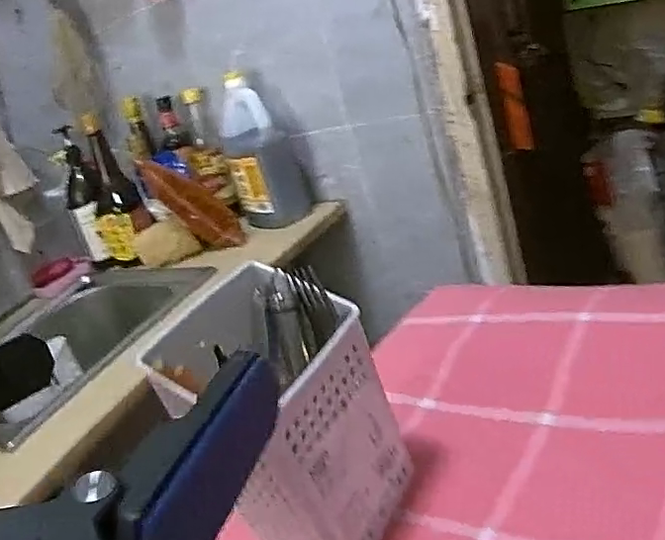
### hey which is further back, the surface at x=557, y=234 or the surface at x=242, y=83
the surface at x=557, y=234

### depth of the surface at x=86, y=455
583 mm

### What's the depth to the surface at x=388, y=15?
826 mm

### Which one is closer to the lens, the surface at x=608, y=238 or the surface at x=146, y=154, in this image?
the surface at x=146, y=154

